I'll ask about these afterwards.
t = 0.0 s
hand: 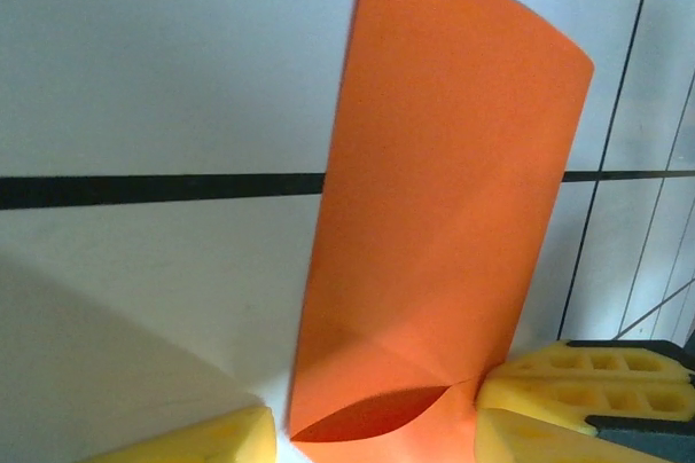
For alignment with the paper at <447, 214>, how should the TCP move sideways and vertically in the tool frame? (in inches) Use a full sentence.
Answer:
You point straight at the paper at <447, 214> after moving 0.8 inches right and 1.2 inches up.
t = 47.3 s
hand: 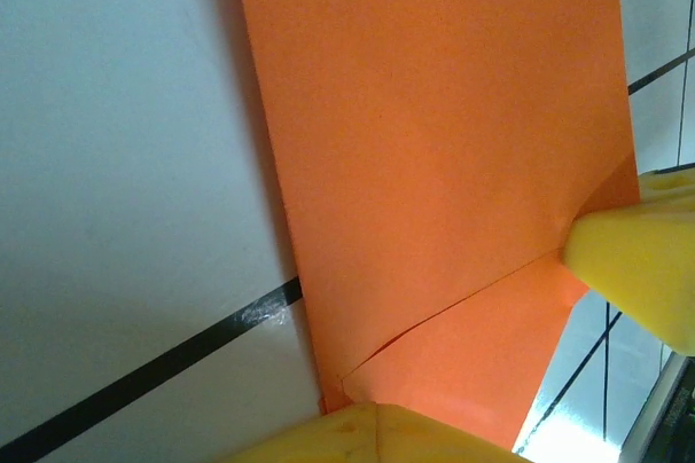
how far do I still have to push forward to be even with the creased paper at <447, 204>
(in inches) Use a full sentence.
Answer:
In the gripper's forward direction, the gap from the tips to the creased paper at <447, 204> measures 1.0 inches.
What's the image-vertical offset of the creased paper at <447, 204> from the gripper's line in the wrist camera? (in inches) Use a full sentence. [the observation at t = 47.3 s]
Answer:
To bring the jaws onto the creased paper at <447, 204> vertically in the wrist view, the gripper should travel 1.6 inches up.
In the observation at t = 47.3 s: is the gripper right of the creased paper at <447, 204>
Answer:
no
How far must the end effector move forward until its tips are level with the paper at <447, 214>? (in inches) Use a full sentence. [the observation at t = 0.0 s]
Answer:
The axial distance from the jaws to the paper at <447, 214> is 1.6 inches.
